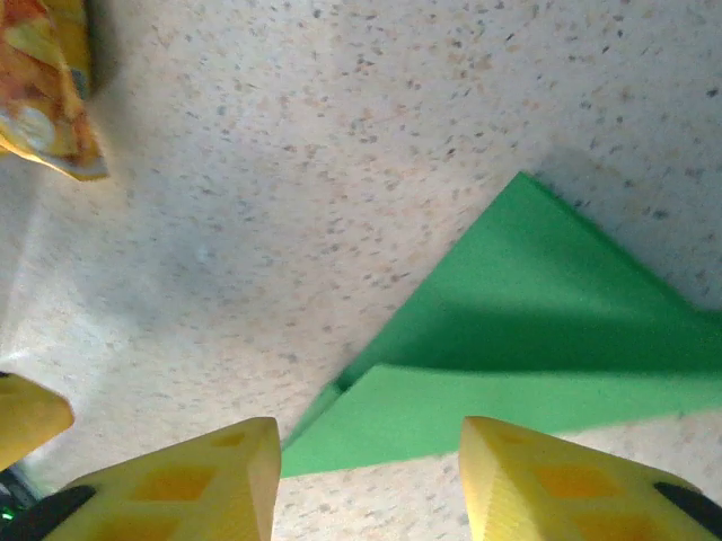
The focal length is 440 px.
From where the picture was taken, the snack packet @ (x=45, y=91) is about 21.1 centimeters away.
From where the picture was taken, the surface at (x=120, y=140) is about 24.5 centimeters away.
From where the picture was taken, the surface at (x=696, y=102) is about 11.4 centimeters away.
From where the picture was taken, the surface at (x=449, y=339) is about 16.0 centimeters away.
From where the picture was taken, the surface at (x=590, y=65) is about 12.5 centimeters away.
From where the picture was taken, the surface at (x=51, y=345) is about 33.0 centimeters away.
